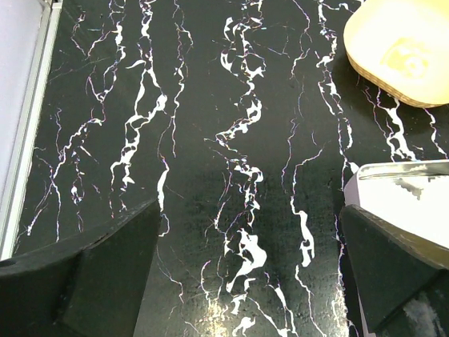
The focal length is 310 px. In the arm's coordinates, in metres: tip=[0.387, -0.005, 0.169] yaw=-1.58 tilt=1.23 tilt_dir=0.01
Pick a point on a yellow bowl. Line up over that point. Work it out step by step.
Yellow bowl: at (419, 40)
Where the gripper would land: (261, 250)
Offset right in the picture ≈ 0.184 m
Offset up in the picture ≈ 0.236 m
Picture right, in the arm's axes = (cos(yaw), sin(yaw)) = (cos(-1.58), sin(-1.58)) = (-0.009, -1.000)
Picture up, in the arm's axes = (-sin(yaw), cos(yaw)) = (1.000, -0.009)
Move = offset right × picture right + offset up × picture up = 0.184 × (-0.009, -1.000) + 0.236 × (1.000, -0.009) = (0.234, -0.186) m
New position = tip + move = (0.387, -0.005) + (0.234, -0.186) = (0.621, -0.191) m
Length of the move = √(0.234² + (-0.186)²) = 0.299 m
Lined up before moving (within 0.02 m)? 0.299 ≥ 0.02, so no
